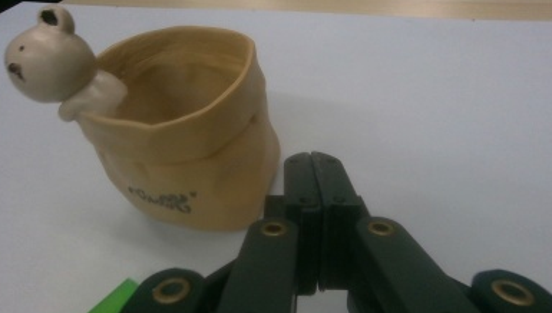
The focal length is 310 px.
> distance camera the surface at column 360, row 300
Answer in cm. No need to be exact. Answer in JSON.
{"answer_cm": 7}
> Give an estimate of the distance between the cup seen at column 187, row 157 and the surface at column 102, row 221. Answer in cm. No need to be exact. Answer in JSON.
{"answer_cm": 10}
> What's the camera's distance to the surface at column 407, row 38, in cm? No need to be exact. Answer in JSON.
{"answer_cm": 25}
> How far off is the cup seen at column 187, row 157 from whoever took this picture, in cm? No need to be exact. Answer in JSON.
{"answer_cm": 12}
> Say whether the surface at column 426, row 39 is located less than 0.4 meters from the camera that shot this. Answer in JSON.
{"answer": true}
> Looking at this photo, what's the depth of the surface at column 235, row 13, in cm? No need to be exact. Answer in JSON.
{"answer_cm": 33}
